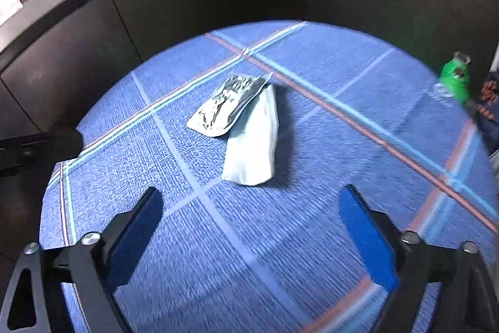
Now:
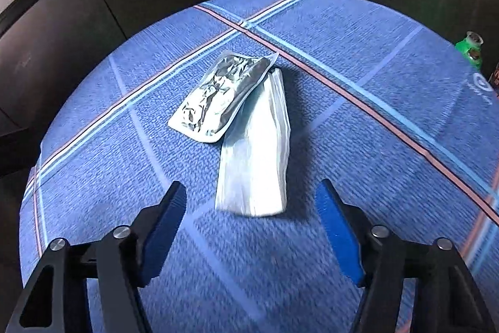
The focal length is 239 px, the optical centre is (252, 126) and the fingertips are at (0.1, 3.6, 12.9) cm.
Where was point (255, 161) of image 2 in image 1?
[252, 147]
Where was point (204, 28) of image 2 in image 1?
[213, 54]
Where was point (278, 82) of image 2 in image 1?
[271, 94]
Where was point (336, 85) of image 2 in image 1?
[315, 97]
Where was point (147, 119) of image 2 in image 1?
[168, 122]
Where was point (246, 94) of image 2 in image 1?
[247, 102]
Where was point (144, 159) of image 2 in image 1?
[166, 150]
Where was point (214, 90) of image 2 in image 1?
[223, 100]
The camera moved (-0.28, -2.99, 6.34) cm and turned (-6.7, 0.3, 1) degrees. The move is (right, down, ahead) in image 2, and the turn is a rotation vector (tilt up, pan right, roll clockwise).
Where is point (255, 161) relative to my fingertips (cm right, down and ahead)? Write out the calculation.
Same point in image 1: (252, 147)
Lens distortion: small
Corrected for the turn = (252, 147) rotated by (6.7, -0.3, -1) degrees = (251, 119)
Parallax in y = 119 − 161 = -42 px
Pixels from centre = 119 − 126 = -7 px
Depth = (focal length × move down − pixels from centre × move ahead) ÷ parallax = (239 × (-2.99) − (-7) × 6.34) ÷ (-42) = (-714.61 − (-44.38)) ÷ (-42) = -670.23 ÷ (-42) = 16.0 cm
Right of the camera = (x − centre x) × depth ÷ focal length = (255 − 252) × 16.0 ÷ 239 = 0.2 cm
Down from the camera = (y − centre y) × depth ÷ focal length = (161 − 126) × 16.0 ÷ 239 = 2.3 cm
Offset = (right, down, depth) − fingertips = (0.2, 2.3, 16.0) − (0.1, 3.6, 12.9) = (0.1, -1.3, 3.1) cm
Between the fingers? no
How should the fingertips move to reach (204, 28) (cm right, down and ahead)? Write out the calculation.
Same point in image 1: (213, 54)
Lens distortion: small
Corrected for the turn = (213, 54) rotated by (6.7, -0.3, -1) degrees = (208, 23)
Parallax in y = 23 − 28 = -5 px, too small to triangulate
Depth by eye ≈ 29.4 cm
Right of the camera ≈ -6.3 cm
Down from the camera ≈ -13.0 cm
Offset = (right, down, depth) − fingertips = (-6.3, -13.0, 29.4) − (0.1, 3.6, 12.9) = (-6.4, -16.6, 16.5) cm
Between the fingers? no
